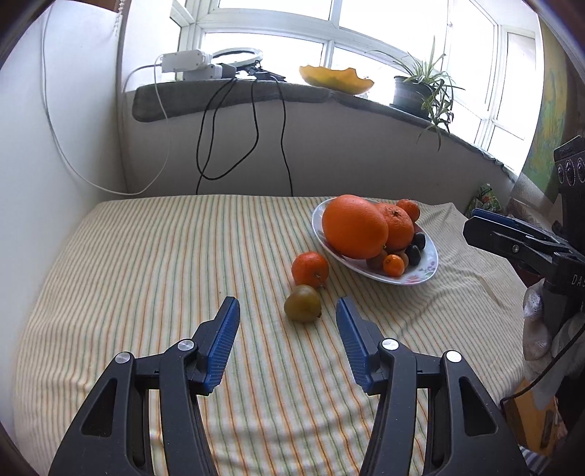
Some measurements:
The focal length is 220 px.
Told to pick the object farther left in the photo, which should the robot choose: the green-yellow fruit at (303, 303) or the potted plant?
The green-yellow fruit

If I drag the potted plant straight away from the green-yellow fruit at (303, 303), which way does it move in the image, left or right?
Right

